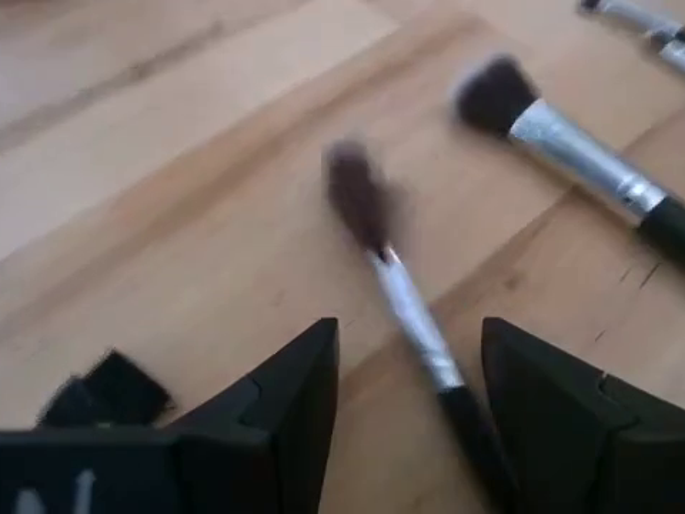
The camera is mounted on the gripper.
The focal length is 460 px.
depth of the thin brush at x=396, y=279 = 116 millimeters
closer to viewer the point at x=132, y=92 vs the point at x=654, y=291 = The point at x=654, y=291
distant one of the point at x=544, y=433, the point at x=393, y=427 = The point at x=393, y=427
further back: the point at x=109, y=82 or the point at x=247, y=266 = The point at x=109, y=82
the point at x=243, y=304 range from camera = 120 millimeters
